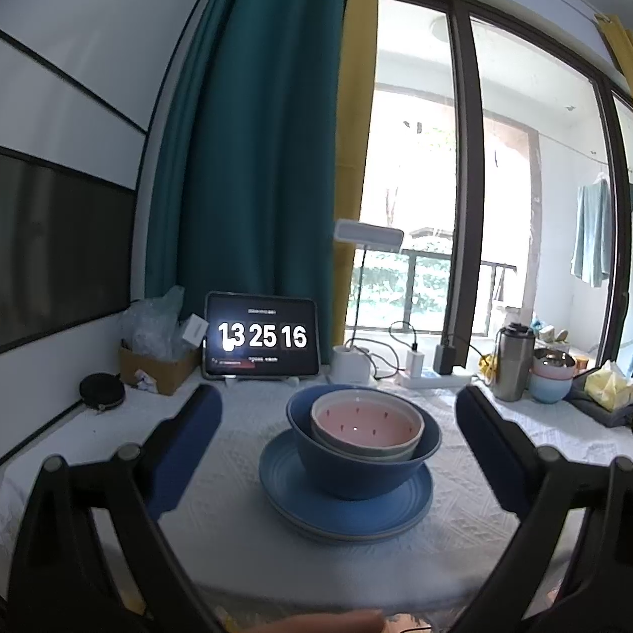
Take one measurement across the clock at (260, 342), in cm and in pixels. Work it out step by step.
True size ≈ 17.4 cm
Edges: (260, 377), (261, 295)
Size in the image = √((261 − 260)² + (377 − 295)²) = 82 px
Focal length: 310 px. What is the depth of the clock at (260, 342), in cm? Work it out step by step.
Distance = focal length × true size ÷ size in the image = 310 × 17.4 ÷ 82 = 65.8 cm
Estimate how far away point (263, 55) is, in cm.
55.5
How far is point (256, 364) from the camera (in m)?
0.601
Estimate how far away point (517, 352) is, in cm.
56.6
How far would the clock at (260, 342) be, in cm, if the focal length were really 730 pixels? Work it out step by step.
Distance = focal length × true size ÷ size in the image = 730 × 17.4 ÷ 82 = 154.9 cm
